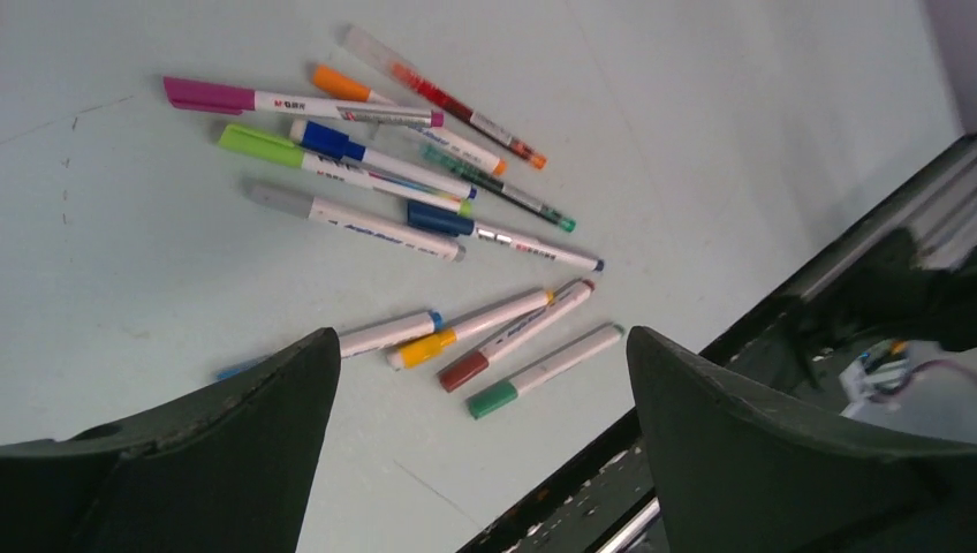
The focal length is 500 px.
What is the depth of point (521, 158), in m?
0.324
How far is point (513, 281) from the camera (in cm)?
32.5
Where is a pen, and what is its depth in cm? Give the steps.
Position in the image: (195, 95)
Opposite edges: (167, 91), (439, 126)
Size in the image = √((439 - 167)² + (126 - 91)²) = 274 px
Real size ≈ 13.6 cm
Depth = focal length · real size / size in the image = 500 · 13.6 / 274 = 24.8 cm
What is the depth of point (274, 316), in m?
0.267
